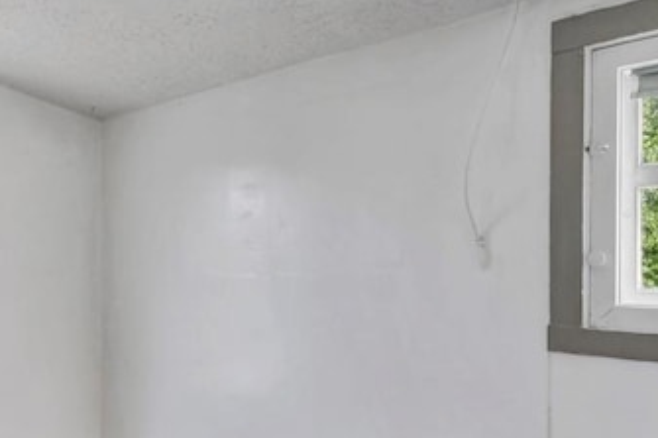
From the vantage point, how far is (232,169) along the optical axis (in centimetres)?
274

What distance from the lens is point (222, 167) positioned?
9.11 ft

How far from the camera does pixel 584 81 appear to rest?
1929mm

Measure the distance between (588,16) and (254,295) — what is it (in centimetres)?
151

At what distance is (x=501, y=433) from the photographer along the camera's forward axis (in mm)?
1970

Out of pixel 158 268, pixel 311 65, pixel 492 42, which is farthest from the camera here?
pixel 158 268

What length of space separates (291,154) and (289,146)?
0.11 ft

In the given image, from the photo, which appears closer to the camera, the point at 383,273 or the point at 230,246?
the point at 383,273

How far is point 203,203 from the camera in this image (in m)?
2.84

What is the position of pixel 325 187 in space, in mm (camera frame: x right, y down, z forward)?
(-29, -115, 2422)

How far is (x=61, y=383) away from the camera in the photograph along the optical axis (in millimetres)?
3041

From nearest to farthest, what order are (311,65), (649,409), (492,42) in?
(649,409) → (492,42) → (311,65)

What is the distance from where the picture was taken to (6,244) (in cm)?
286

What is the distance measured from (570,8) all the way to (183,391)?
2.15 meters

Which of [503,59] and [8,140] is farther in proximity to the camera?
[8,140]

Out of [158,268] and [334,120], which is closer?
[334,120]

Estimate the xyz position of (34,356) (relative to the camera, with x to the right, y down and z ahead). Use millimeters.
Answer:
(-1523, 708, 2928)

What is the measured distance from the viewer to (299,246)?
8.13ft

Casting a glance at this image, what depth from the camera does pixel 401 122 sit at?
226 centimetres

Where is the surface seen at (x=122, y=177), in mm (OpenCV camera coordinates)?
(-1118, -225, 3213)

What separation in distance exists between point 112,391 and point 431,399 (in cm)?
189

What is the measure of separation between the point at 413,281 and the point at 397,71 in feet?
2.42

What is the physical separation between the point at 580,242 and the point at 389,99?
0.80 metres
